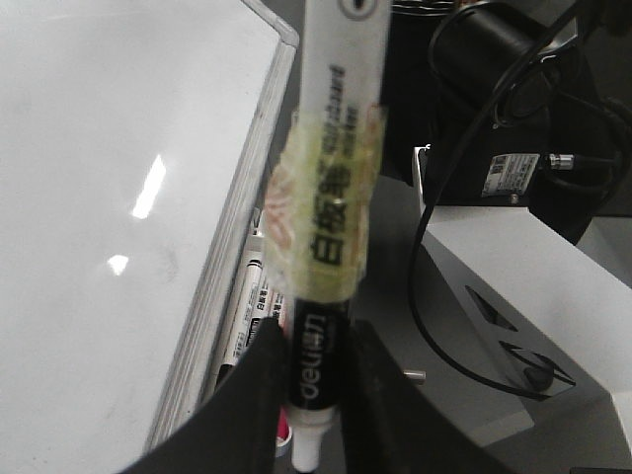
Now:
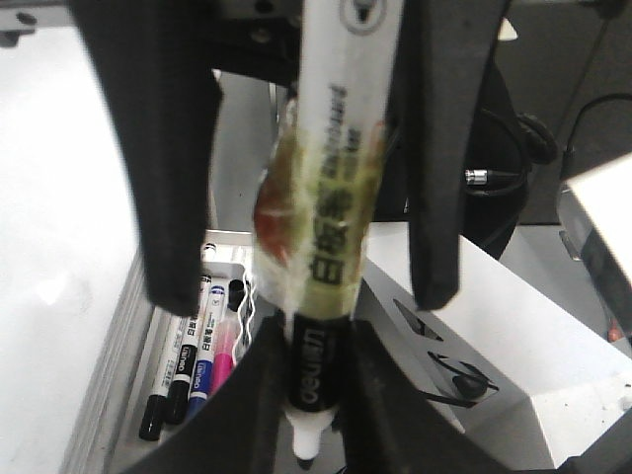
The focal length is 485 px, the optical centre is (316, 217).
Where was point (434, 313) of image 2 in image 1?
[507, 301]
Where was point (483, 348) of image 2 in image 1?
[561, 340]
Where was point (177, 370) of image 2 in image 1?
[247, 342]
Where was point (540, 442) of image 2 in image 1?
[619, 442]
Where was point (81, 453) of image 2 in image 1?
[169, 415]
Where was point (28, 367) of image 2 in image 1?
[121, 330]
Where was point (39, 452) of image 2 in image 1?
[132, 411]
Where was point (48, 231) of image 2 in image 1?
[138, 202]
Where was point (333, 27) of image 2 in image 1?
moved
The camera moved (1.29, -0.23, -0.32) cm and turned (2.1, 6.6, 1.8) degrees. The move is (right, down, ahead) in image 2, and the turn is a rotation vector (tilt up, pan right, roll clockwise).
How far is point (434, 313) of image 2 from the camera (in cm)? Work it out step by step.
In image 1: (507, 301)
Lens distortion: small
Corrected for the turn = (507, 301) rotated by (-2.1, -6.6, -1.8) degrees = (449, 311)
Parallax in x = 449 - 434 = 15 px
Pixels from centre = 449 - 316 = 133 px
Depth = (focal length * move right - pixels from centre * move ahead) / parallax = (485 * 1.29 - 133 * (-0.32)) / 15 = (625.65 - (-42.56)) / 15 = 668.21 / 15 = 44.5 cm
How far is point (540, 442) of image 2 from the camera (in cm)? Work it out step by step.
In image 1: (619, 442)
Lens distortion: small
Corrected for the turn = (619, 442) rotated by (-2.1, -6.6, -1.8) degrees = (557, 441)
Parallax in x = 557 - 540 = 17 px
Pixels from centre = 557 - 316 = 241 px
Depth = (focal length * move right - pixels from centre * move ahead) / parallax = (485 * 1.29 - 241 * (-0.32)) / 17 = (625.65 - (-77.12)) / 17 = 702.77 / 17 = 41.3 cm
